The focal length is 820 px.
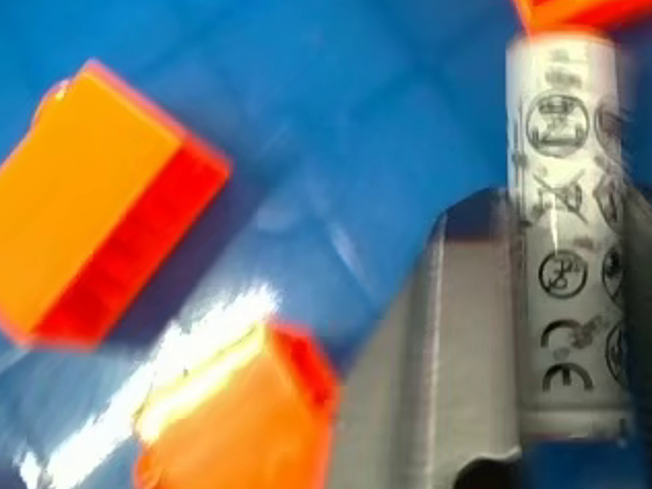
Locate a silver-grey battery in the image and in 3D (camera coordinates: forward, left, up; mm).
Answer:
[564, 219], at (89, -27, 3)

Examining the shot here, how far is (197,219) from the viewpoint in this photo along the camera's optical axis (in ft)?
0.396

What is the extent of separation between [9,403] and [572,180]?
8.5 centimetres

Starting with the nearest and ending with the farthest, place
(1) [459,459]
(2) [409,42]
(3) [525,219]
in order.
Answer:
(1) [459,459] → (3) [525,219] → (2) [409,42]

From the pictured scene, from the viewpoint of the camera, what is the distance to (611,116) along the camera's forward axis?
90mm

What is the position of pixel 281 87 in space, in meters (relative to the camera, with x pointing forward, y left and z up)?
(0.121, 0.006, 0.023)

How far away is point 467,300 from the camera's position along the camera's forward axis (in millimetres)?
74

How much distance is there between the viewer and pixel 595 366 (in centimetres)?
8.7

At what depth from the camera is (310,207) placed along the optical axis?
117 millimetres

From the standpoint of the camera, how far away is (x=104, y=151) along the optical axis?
0.357ft

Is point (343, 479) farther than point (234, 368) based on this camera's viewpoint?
No

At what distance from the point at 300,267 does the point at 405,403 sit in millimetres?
51

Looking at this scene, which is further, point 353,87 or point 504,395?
point 353,87

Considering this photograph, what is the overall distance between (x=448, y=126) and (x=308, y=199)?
2.2 cm

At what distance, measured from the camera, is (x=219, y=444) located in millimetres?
95

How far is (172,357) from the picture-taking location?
0.388 ft

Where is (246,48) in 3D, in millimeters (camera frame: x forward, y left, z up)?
(124, 12, 30)

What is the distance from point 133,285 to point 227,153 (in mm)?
23
